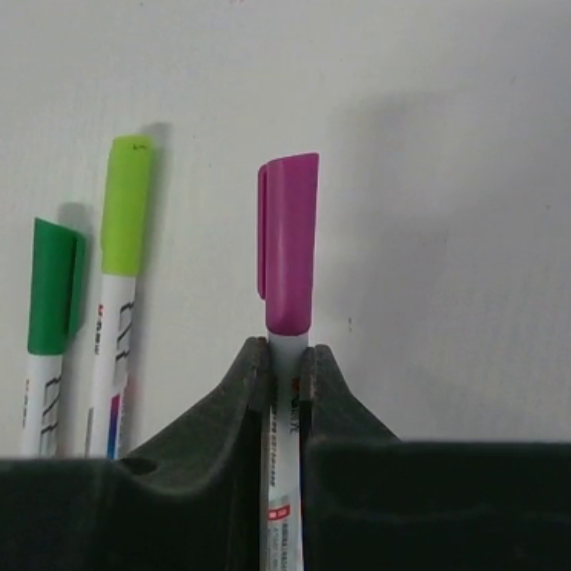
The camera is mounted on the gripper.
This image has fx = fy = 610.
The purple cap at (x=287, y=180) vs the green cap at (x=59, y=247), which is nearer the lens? purple cap
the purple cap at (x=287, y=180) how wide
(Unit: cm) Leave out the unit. 1.3
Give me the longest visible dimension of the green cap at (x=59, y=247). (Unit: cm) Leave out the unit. 4.0
